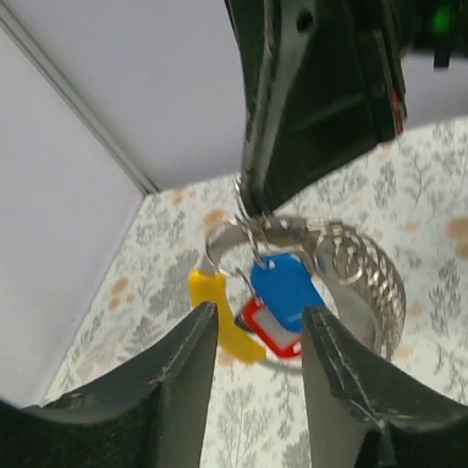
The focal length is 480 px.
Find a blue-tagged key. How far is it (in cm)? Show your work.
Pixel: (282, 284)
Edge pixels: (266, 305), (308, 273)
Size in pixels = √((308 − 266)² + (305 − 273)²) = 53 px
Actual size ≈ 2.1 cm
Depth = focal length × actual size ÷ size in pixels = 480 × 2.1 ÷ 53 = 19.0 cm
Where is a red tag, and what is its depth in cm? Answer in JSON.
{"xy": [282, 342], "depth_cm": 20.1}
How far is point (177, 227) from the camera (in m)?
0.938
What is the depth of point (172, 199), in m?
1.017
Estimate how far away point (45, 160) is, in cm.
88.9
